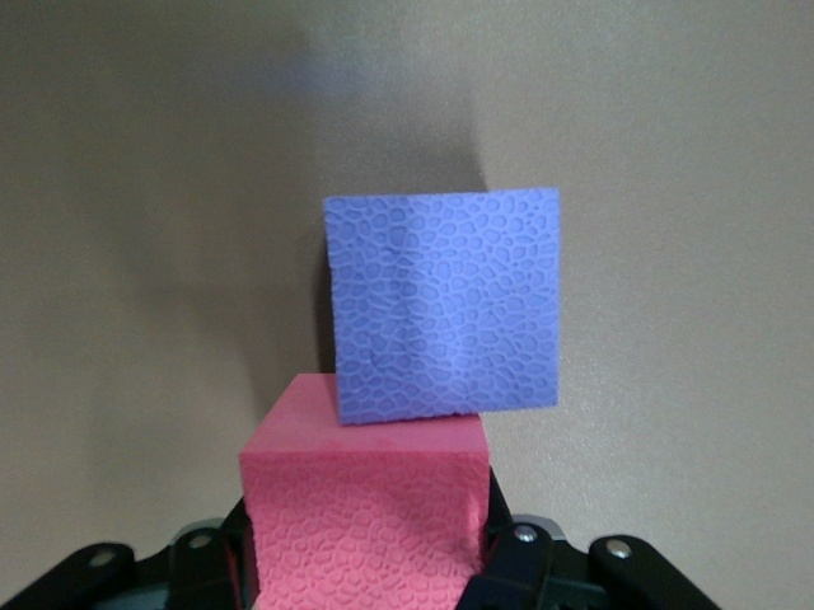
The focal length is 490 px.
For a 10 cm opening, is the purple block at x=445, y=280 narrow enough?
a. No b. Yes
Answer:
b. Yes
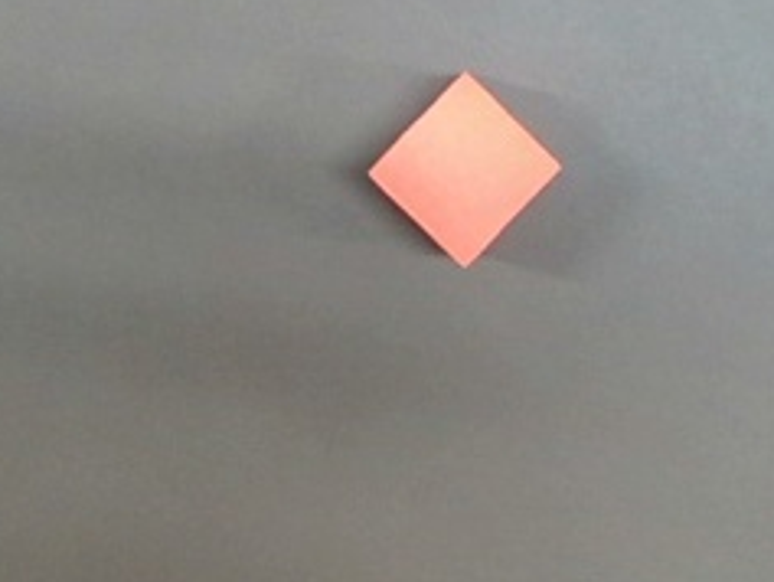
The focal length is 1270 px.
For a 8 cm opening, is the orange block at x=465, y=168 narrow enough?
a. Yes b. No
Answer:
a. Yes
